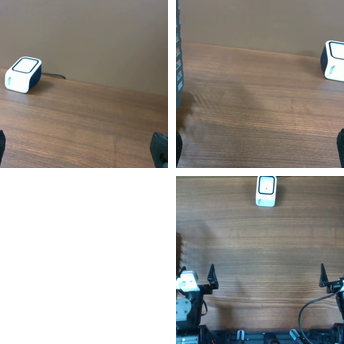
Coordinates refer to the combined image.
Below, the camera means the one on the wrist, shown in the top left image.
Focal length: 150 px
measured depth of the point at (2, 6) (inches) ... 21.6
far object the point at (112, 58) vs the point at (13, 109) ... point at (112, 58)
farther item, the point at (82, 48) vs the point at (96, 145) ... point at (82, 48)
